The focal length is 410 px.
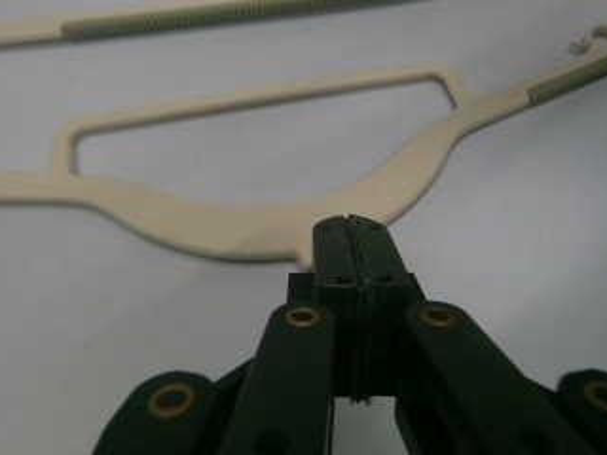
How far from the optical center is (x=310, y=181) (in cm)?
14.8

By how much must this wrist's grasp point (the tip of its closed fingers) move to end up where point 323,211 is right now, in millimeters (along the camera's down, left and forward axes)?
(-13, 3, 18)

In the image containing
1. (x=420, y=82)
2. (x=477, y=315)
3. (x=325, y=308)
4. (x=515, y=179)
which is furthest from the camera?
(x=420, y=82)

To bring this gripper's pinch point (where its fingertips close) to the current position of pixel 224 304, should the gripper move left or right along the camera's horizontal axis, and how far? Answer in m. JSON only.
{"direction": "left", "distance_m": 0.034}

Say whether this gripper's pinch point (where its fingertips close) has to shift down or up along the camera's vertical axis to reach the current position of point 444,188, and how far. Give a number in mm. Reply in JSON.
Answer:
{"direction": "up", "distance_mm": 22}

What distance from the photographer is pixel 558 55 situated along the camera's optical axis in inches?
7.19

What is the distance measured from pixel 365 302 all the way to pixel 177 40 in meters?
0.15

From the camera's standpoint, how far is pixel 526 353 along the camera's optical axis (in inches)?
4.84

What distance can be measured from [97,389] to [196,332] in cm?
3.0

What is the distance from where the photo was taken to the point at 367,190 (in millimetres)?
145

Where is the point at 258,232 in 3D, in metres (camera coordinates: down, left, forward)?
(0.002, 0.015, 0.136)

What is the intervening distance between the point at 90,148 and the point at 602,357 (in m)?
0.18

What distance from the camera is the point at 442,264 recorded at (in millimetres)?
135

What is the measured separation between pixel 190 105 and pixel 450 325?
132 millimetres

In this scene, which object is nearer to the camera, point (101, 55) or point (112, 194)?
point (112, 194)

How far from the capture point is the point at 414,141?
0.16 metres

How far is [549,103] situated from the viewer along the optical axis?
16.9 centimetres

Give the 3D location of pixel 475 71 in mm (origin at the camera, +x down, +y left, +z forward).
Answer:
(-68, -74, 177)

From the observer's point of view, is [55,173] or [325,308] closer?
[325,308]

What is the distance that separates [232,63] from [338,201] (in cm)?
8.2

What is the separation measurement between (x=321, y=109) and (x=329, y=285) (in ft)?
0.34

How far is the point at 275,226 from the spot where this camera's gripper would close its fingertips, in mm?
30

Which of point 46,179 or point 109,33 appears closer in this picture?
point 46,179

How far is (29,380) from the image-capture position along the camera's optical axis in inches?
4.52

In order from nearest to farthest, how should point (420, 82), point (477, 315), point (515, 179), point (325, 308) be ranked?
1. point (325, 308)
2. point (477, 315)
3. point (515, 179)
4. point (420, 82)

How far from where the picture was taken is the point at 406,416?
0.236 ft

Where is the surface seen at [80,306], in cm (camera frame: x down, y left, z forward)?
(2.4, 6.8, 12.5)
